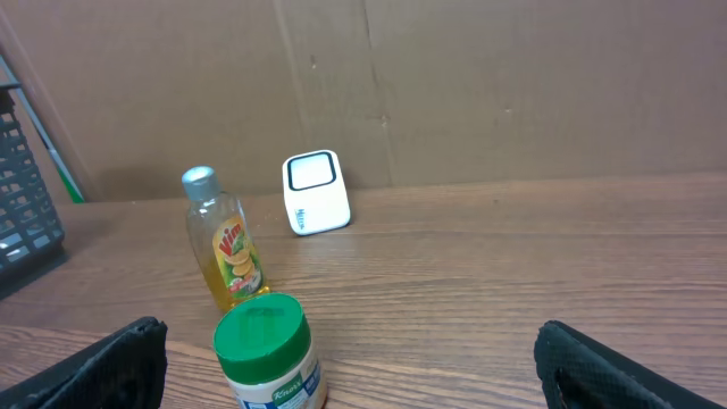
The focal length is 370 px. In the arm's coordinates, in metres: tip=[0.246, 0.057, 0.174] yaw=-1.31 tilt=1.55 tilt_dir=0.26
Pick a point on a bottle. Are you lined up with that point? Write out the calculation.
Bottle: at (225, 253)
Going straight down, the gripper lands: below the picture
Gap right in the picture ≈ -0.158 m
Gap up in the picture ≈ 0.241 m
Picture right, in the arm's axes = (cos(yaw), sin(yaw)) = (cos(-1.31), sin(-1.31)) = (0.258, -0.966)
Picture up, in the arm's axes = (-sin(yaw), cos(yaw)) = (0.966, 0.258)
Move = gap right × picture right + gap up × picture up = -0.158 × (0.258, -0.966) + 0.241 × (0.966, 0.258) = (0.192, 0.215) m
Target = tip + move = (0.246, 0.057) + (0.192, 0.215) = (0.438, 0.272) m
Length of the move = √(0.192² + 0.215²) = 0.288 m
Lined up (within 0.02 m)? 0.288 ≥ 0.02, so no
